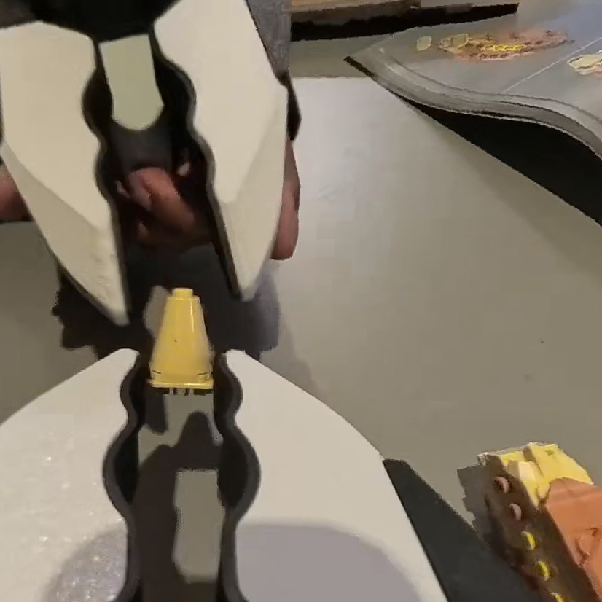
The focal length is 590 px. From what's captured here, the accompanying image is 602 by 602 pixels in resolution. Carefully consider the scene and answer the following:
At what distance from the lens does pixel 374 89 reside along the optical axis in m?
0.349

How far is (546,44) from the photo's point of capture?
0.337 metres

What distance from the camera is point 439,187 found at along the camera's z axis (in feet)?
0.974

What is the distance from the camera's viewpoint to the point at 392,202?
0.959 feet

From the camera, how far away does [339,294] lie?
0.259 m

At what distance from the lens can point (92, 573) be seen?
0.066 m

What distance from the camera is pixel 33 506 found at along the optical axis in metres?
0.075

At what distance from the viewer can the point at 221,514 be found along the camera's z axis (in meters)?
0.196
